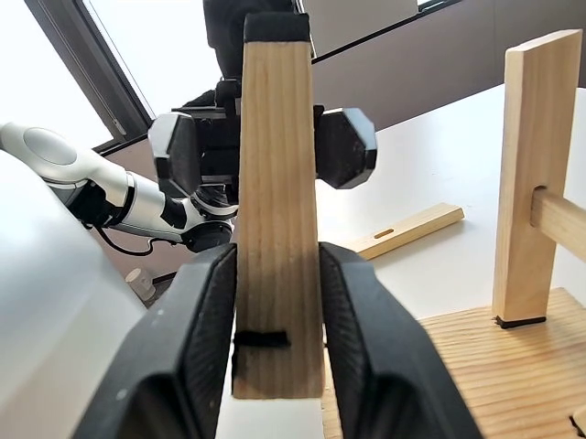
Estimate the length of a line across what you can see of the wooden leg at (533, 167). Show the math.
True size ≈ 20.8 cm
Endpoints: (522, 323), (544, 36)
Apparent size = √((544 − 522)² + (323 − 36)²) = 288 px
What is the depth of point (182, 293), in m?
0.07
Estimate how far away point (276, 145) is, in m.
0.11
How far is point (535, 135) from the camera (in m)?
0.17
